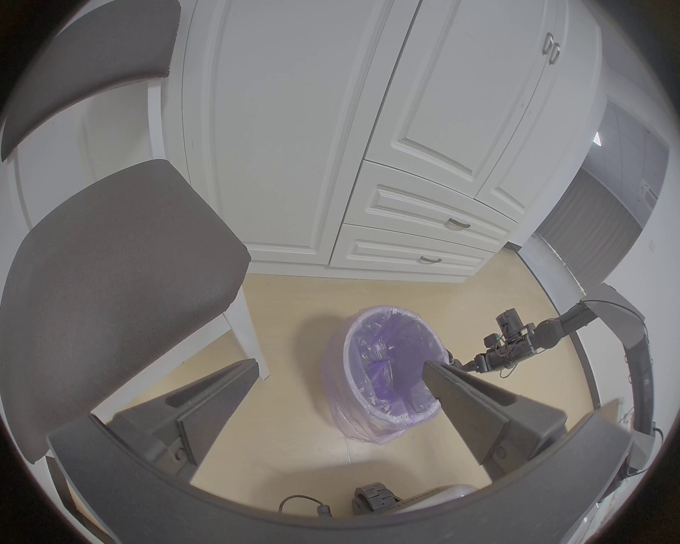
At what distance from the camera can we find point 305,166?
37.1 cm

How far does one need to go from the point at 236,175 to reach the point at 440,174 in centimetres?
51.2

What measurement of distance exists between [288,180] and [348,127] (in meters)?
0.178

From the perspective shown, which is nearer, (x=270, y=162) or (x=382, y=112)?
(x=382, y=112)

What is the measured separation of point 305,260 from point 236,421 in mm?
507

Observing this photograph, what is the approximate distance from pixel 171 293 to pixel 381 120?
1.448ft

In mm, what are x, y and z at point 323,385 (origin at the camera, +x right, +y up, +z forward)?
(-45, -311, 456)

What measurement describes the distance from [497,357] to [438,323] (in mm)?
401

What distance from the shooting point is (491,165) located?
39.5 centimetres

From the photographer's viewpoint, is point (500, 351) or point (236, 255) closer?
point (236, 255)

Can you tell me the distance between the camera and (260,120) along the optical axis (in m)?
0.277

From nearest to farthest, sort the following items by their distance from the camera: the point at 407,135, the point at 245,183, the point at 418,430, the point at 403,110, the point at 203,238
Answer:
the point at 203,238 → the point at 403,110 → the point at 407,135 → the point at 245,183 → the point at 418,430

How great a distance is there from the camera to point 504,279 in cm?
115.0

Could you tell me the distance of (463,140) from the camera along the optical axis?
345mm

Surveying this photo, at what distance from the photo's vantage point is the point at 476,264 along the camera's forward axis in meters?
0.777

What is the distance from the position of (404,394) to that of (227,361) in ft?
1.469

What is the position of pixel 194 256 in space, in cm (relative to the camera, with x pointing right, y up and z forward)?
(-10.7, 1.2, 11.3)

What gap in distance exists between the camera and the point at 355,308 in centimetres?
65.9

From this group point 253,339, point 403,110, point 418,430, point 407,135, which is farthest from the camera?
point 418,430

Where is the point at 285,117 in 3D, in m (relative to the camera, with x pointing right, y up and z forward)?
(-0.107, 0.304, 0.283)

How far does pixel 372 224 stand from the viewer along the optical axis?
525mm

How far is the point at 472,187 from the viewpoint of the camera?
1.492ft

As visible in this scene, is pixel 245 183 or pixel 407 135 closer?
pixel 407 135
